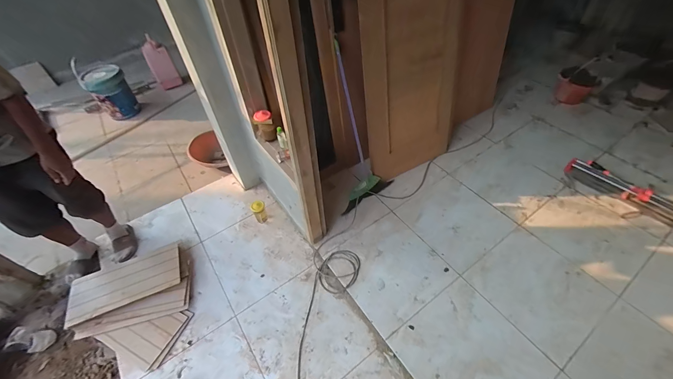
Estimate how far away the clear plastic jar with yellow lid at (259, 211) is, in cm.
170.4
